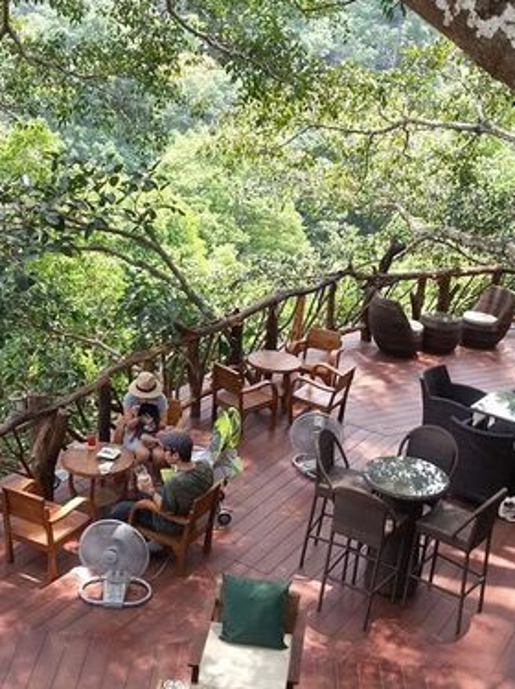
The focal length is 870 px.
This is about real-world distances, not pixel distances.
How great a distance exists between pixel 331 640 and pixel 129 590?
4.16 feet

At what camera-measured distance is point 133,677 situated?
4.63 meters

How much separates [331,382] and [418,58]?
604cm

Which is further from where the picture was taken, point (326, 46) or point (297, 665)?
point (326, 46)

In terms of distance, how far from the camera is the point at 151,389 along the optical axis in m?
6.48

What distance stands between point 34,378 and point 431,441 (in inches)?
177

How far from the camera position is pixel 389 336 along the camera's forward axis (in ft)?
32.5

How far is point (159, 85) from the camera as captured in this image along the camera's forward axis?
9.64 meters

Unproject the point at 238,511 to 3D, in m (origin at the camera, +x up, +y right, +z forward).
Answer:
(-1.22, -0.14, 6.40)

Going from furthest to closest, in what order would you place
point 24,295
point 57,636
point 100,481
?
point 24,295 > point 100,481 > point 57,636

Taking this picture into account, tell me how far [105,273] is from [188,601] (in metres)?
9.19

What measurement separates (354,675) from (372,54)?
1054 inches

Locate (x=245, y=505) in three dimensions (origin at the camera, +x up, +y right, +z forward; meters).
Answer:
(-1.20, -0.09, 6.49)

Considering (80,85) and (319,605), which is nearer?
(319,605)

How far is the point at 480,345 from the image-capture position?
10.6 meters

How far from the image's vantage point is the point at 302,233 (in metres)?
24.9

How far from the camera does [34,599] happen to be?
515 centimetres

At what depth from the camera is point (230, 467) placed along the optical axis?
578 cm

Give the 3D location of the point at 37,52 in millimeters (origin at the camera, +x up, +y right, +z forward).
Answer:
(3375, -2545, 10213)

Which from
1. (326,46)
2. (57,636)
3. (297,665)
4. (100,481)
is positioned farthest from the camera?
(326,46)

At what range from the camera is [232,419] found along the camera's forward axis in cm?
644

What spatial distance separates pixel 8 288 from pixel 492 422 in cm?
390

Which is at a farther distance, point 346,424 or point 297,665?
point 346,424
